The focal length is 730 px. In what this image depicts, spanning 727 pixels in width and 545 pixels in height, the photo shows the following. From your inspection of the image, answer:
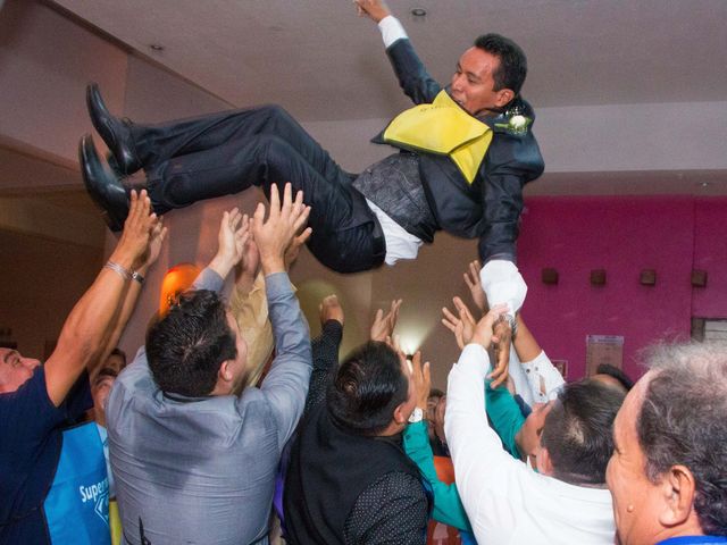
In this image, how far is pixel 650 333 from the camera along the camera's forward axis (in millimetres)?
5375

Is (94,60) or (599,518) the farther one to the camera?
(94,60)

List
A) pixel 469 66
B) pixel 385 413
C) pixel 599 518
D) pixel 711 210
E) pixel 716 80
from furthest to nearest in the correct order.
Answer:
pixel 711 210
pixel 716 80
pixel 469 66
pixel 385 413
pixel 599 518

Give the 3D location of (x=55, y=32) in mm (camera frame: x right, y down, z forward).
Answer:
(-2003, -1561, 4770)

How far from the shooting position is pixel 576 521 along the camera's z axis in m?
1.42

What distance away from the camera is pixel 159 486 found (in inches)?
63.6

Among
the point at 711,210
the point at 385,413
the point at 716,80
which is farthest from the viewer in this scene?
the point at 711,210

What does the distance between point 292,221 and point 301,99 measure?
338 cm

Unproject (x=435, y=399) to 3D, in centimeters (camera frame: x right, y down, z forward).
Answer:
(38, 67, 387)

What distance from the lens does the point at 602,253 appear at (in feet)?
18.1

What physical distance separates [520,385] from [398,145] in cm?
94

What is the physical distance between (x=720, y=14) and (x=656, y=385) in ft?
10.3

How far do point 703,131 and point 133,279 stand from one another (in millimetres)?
3783

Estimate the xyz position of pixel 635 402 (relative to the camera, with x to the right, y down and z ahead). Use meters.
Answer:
(0.37, 0.18, 0.99)

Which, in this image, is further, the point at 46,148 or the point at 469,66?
the point at 46,148

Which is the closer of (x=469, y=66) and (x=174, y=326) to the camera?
(x=174, y=326)

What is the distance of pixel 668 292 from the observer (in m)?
5.38

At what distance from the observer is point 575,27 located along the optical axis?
370cm

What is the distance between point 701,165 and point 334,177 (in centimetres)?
313

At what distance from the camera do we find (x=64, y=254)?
8.37 metres

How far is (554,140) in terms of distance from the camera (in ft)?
15.8

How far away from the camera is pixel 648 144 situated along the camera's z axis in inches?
182

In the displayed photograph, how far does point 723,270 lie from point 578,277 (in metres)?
1.02
